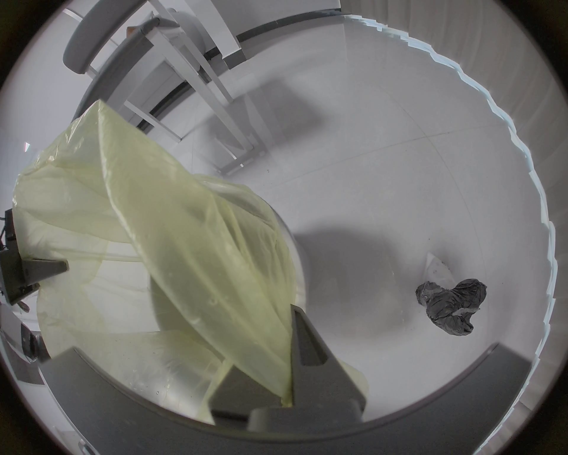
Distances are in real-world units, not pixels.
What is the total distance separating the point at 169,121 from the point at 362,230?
4.190 feet

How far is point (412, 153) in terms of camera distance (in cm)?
31.2

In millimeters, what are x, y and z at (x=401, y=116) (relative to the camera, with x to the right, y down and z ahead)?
(365, -344, 335)

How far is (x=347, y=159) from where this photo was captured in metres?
0.364

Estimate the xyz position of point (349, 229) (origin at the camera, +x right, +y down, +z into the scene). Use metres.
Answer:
(0.151, 0.002, 0.334)

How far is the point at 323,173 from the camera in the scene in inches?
14.82

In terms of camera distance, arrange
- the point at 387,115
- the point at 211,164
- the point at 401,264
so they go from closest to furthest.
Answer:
the point at 401,264 < the point at 387,115 < the point at 211,164

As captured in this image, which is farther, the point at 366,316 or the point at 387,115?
the point at 387,115

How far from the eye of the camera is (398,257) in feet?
0.949

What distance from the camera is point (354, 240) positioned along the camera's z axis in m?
0.326

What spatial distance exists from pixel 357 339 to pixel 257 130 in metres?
0.673

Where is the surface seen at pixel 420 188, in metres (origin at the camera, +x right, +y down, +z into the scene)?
(0.339, -0.099, 0.295)

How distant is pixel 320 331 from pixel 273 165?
44.8 cm

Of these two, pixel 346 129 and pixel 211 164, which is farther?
pixel 211 164

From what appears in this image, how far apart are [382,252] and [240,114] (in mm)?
685

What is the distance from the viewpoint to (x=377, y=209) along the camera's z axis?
0.322m

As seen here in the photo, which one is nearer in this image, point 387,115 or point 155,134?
point 387,115

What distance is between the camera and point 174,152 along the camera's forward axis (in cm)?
62.9

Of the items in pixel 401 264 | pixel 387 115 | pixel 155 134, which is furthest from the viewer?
pixel 155 134

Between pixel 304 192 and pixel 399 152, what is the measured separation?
0.285m

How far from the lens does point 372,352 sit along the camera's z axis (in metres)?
0.262

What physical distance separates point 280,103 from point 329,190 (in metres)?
0.408

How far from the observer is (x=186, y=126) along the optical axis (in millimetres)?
652
